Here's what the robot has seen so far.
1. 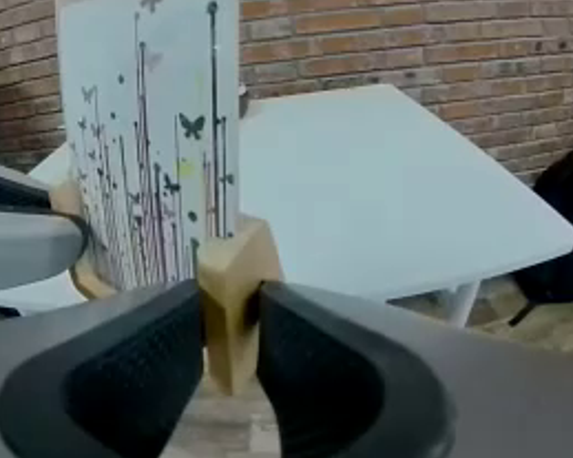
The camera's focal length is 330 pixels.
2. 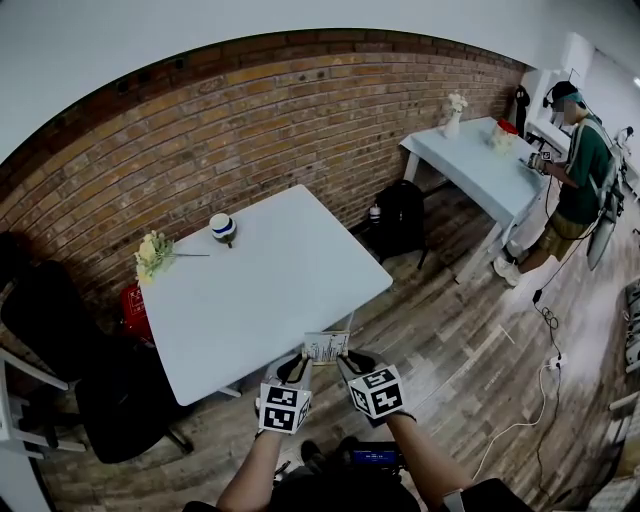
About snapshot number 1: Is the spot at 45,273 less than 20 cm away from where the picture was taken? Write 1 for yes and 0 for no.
1
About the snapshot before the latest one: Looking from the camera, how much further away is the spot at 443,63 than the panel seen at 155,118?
74.5 cm
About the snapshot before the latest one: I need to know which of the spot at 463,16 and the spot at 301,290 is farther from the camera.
the spot at 463,16
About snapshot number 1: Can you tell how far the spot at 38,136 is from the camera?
90.5 cm
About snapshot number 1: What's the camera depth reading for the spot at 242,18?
73.4 cm
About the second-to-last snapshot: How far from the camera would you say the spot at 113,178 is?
11.3 cm
